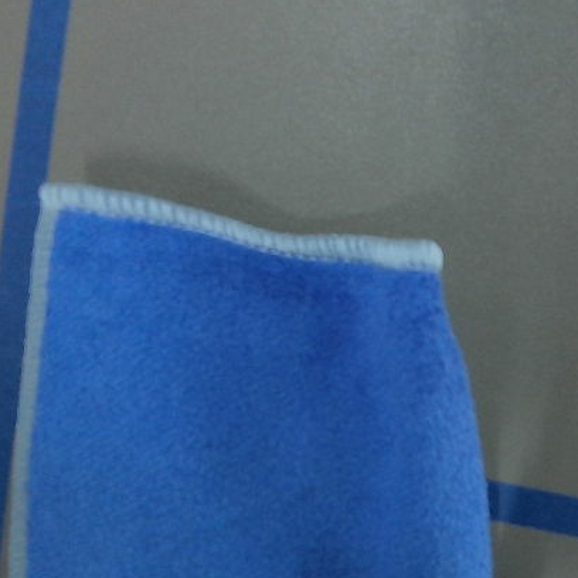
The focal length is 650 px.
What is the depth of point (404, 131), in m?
0.157
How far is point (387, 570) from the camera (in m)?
0.146
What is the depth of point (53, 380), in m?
0.157
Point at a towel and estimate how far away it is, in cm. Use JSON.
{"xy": [244, 449], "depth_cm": 15.3}
